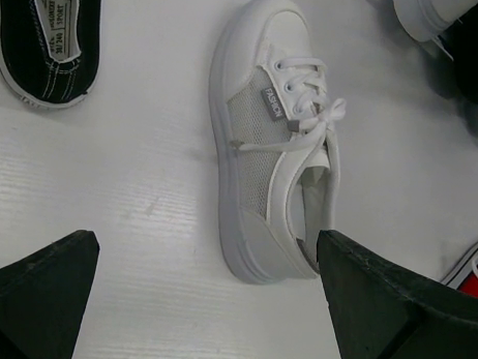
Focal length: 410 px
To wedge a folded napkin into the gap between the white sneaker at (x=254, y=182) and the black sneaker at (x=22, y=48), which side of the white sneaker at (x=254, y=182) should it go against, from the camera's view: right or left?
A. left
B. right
A.
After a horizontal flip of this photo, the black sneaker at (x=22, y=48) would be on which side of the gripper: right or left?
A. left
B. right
B.
